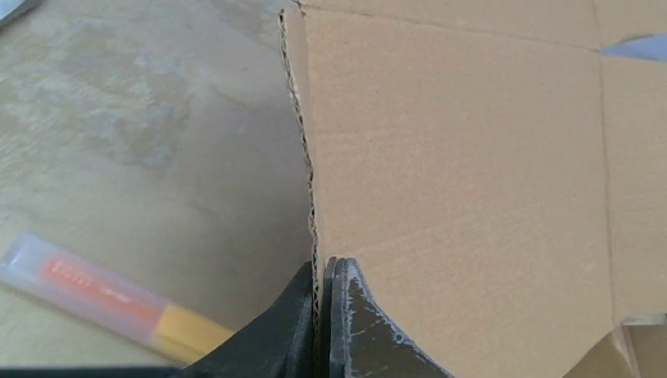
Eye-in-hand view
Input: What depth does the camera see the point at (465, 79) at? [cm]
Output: 21.7
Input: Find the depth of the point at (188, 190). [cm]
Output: 31.4
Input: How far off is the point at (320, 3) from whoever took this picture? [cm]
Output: 17.0
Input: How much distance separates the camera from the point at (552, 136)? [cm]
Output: 26.5
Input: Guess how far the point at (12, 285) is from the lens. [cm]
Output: 24.4
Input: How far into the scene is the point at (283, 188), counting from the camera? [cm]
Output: 35.2
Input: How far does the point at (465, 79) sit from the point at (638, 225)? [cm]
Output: 17.9
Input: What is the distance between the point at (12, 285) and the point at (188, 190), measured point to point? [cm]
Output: 10.0
